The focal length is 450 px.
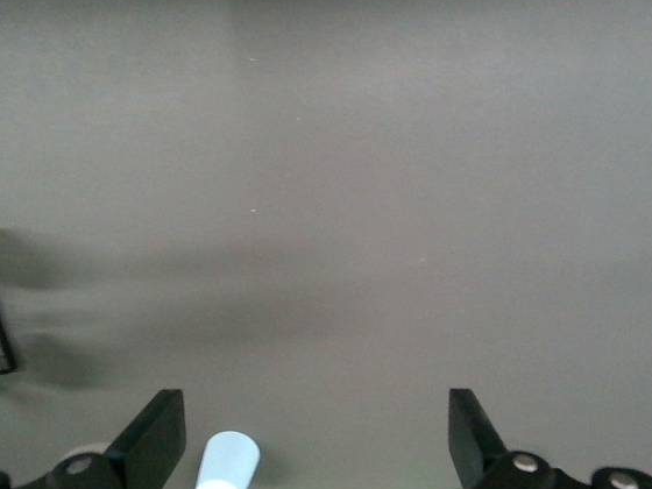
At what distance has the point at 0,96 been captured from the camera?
519 millimetres

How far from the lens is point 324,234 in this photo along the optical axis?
0.557 metres

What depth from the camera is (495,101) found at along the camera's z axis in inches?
20.15

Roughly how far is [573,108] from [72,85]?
0.575m

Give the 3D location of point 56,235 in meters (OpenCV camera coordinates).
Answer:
(-0.334, -0.011, 0.562)

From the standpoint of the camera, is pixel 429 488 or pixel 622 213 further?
pixel 429 488

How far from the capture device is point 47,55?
0.507 m

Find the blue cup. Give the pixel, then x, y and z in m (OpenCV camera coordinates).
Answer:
(227, 474), at (-0.125, 0.293, 0.572)

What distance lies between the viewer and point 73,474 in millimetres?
103

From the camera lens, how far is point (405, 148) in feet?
1.731

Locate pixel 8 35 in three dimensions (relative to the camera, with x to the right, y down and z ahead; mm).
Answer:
(-350, -230, 502)

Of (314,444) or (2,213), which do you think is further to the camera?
(314,444)

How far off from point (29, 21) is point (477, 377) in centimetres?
69.0

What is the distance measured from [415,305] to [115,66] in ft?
1.489

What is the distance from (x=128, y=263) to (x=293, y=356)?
0.243m

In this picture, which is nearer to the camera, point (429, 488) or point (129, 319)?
point (129, 319)

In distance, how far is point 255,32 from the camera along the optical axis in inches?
19.56

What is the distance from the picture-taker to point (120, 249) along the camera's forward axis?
1.854ft
